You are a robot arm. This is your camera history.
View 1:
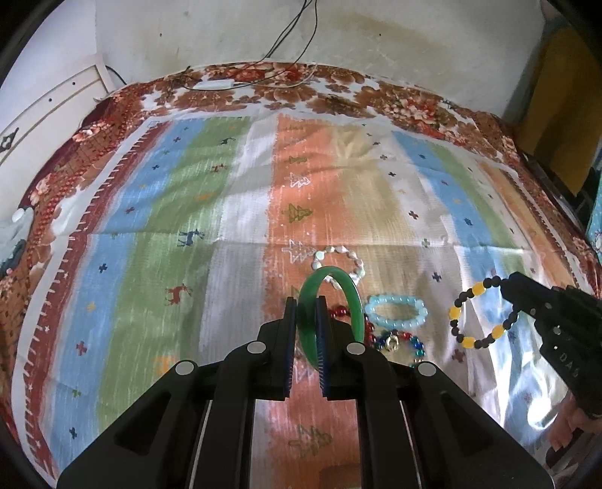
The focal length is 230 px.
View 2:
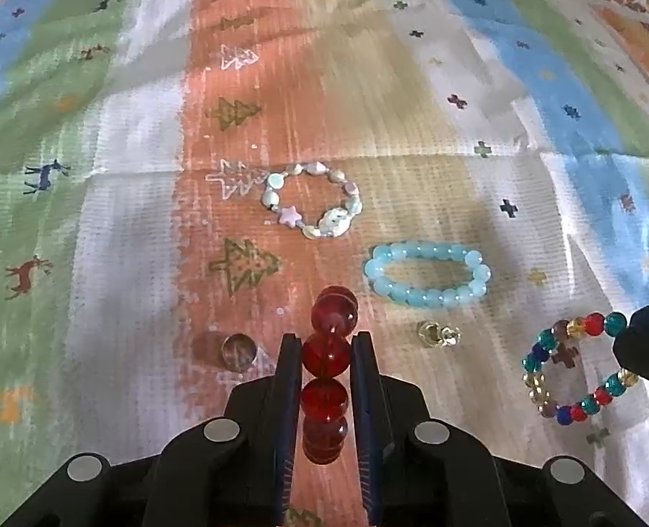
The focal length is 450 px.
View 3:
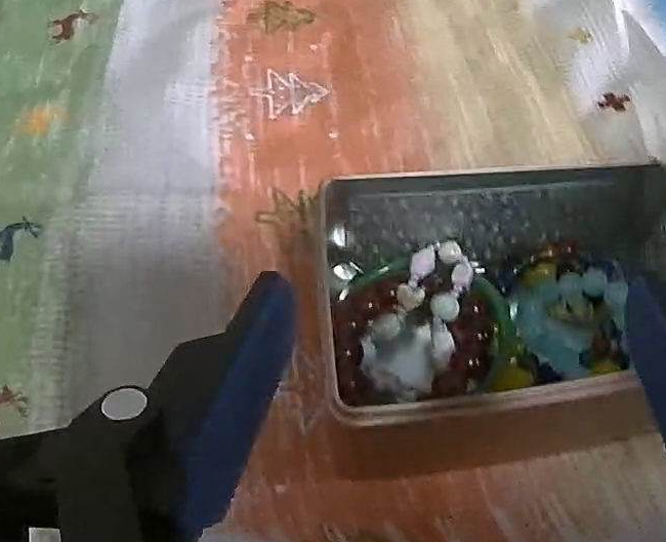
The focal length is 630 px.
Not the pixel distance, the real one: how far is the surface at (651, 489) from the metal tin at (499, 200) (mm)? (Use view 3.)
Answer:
134 mm
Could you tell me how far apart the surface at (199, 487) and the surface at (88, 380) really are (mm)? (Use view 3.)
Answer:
187 mm
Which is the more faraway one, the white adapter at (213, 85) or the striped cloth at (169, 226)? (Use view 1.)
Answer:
the white adapter
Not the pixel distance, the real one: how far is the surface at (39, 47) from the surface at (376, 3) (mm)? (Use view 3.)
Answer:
221 mm
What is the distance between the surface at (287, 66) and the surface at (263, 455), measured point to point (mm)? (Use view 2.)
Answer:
352 mm
